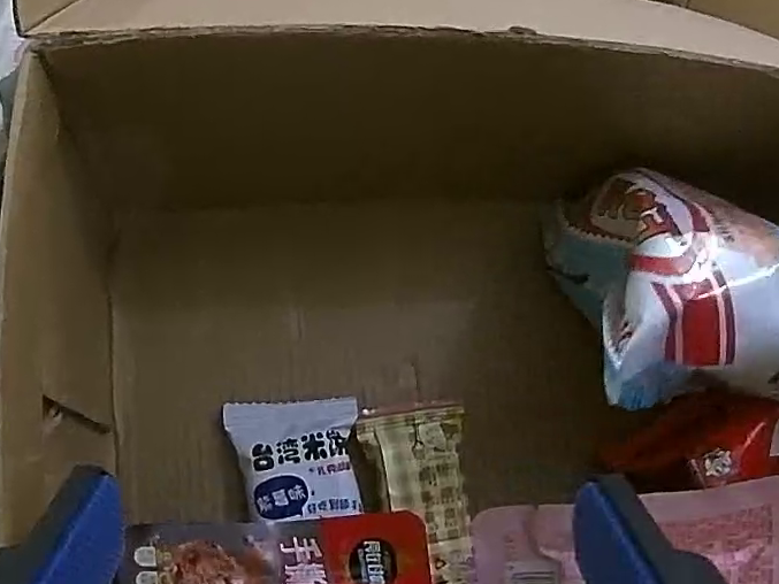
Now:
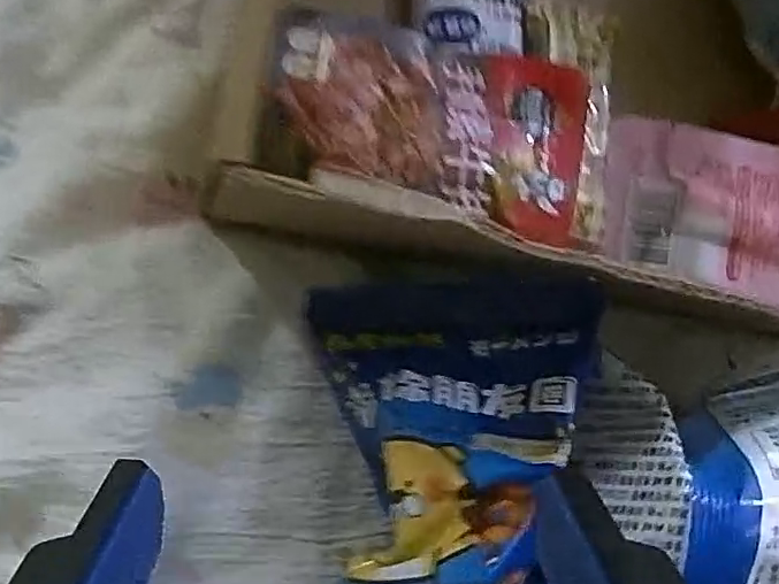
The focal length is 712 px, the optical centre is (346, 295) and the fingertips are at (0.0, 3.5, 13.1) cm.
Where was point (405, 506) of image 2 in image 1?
out of view
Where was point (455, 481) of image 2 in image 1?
out of view
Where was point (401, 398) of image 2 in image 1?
out of view
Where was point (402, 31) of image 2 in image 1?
[231, 524]
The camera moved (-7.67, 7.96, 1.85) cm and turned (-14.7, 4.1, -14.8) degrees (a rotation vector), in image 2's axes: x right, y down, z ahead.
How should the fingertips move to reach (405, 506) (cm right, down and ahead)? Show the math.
Same point in image 1: out of view, so can't triangulate
Estimated depth ≈ 14.6 cm
Right of the camera ≈ 1.3 cm
Down from the camera ≈ 4.5 cm
From the fingertips = (right, down, depth) - fingertips = (1.3, 4.5, 14.6) - (0.0, 3.5, 13.1) = (1.3, 1.0, 1.5) cm
If I closed now, would that point be between the fingertips? maybe
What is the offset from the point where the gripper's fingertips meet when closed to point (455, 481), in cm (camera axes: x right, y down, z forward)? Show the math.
Same point in image 1: out of view, so can't triangulate
Estimated depth ≈ 14.3 cm
Right of the camera ≈ 2.3 cm
Down from the camera ≈ 3.9 cm
From the fingertips = (right, down, depth) - fingertips = (2.3, 3.9, 14.3) - (0.0, 3.5, 13.1) = (2.3, 0.4, 1.2) cm
If I closed now, would that point be between the fingertips? maybe
